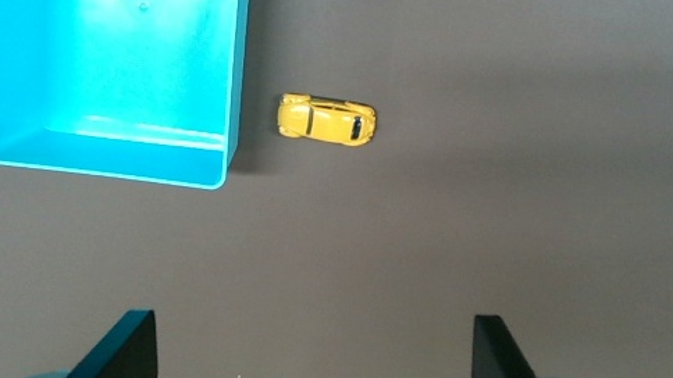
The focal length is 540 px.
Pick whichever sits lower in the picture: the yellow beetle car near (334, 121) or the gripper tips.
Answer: The gripper tips are lower in the picture.
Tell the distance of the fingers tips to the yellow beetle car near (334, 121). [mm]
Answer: 413 mm, roughly.
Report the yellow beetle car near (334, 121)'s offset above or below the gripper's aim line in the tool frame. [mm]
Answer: It's 48 mm up in the gripper's frame.
